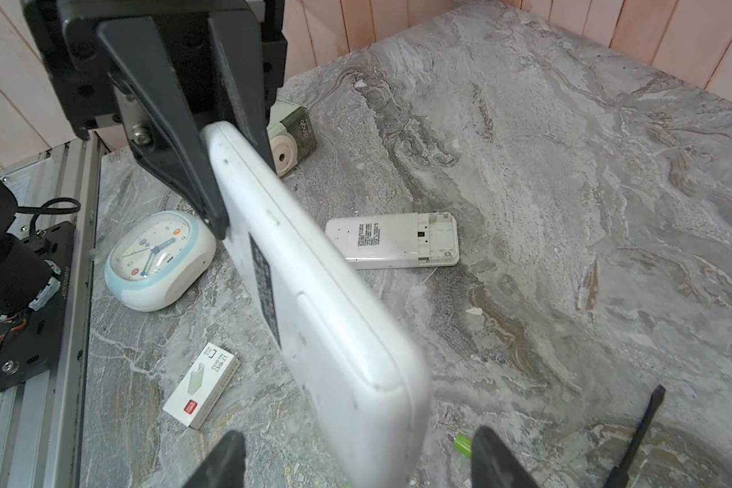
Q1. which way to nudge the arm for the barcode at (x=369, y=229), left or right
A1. right

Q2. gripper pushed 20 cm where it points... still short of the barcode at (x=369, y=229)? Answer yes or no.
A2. yes

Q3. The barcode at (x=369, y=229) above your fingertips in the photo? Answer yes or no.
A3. yes

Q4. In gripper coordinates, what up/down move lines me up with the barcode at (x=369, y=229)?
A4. down: 8.0 cm

